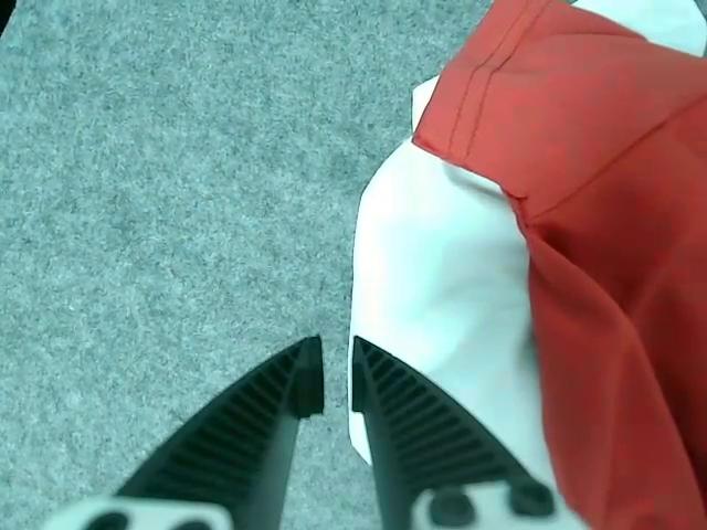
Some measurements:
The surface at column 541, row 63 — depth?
It's about 6.3 inches away.

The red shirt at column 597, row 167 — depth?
It's about 5.6 inches away.

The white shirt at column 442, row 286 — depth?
It's about 6.6 inches away.

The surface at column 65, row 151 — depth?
It's about 9.7 inches away.

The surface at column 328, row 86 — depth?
It's about 8.7 inches away.

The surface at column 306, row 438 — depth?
It's about 9.0 inches away.

